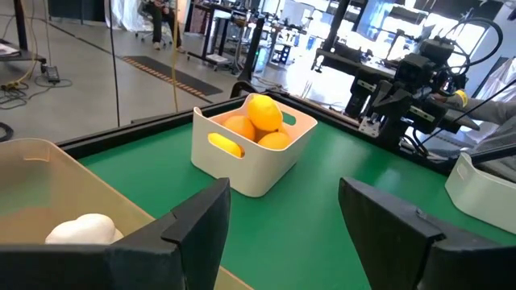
What's the grasp width for the yellow lemon seen at [264, 113]? A rough figure will do. Use a full sentence.
Answer:
The width of the yellow lemon seen at [264, 113] is 6 centimeters.
What is the direct line distance between the yellow lemon seen at [264, 113] and the orange-yellow fruit seen at [239, 124]? A rough figure will do. Use a full sentence.
Answer:
The vector from the yellow lemon seen at [264, 113] to the orange-yellow fruit seen at [239, 124] has a length of 4 centimeters.
How far away from the viewer does the yellow lemon seen at [264, 113] sit? A rough figure will do. Use a full sentence.
Answer:
Seen from the camera, the yellow lemon seen at [264, 113] lies at a depth of 41 centimeters.
Give the depth of the orange-yellow fruit seen at [239, 124] relative to the camera. A rough figure will do. Use a full sentence.
Answer:
The z-distance from the camera to the orange-yellow fruit seen at [239, 124] is 41 centimeters.
